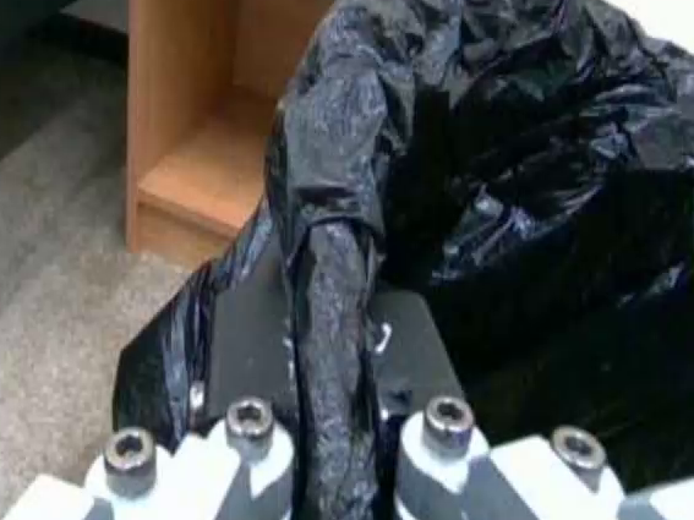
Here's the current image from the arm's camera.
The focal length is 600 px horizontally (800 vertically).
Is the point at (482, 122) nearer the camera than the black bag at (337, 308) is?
No.
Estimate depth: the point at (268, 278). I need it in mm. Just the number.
119
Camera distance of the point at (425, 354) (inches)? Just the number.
4.2
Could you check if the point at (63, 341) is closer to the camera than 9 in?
No.
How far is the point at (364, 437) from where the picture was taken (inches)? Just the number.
3.7
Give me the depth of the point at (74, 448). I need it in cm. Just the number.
49.2
